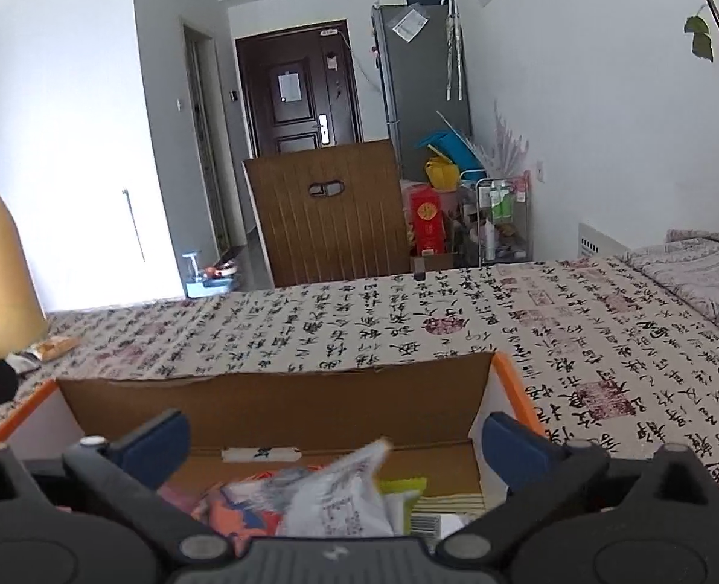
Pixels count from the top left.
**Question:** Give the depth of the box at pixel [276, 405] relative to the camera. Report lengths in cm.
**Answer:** Maybe 27.8 cm.

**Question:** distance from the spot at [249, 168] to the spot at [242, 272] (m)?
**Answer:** roughly 2.287 m

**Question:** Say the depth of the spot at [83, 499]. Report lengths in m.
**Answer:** Depth: 0.068 m.

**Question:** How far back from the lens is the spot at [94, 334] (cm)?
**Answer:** Approximately 55.2 cm.

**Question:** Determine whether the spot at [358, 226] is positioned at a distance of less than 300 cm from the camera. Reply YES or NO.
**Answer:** YES

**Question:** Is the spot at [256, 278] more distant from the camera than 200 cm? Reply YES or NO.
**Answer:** YES

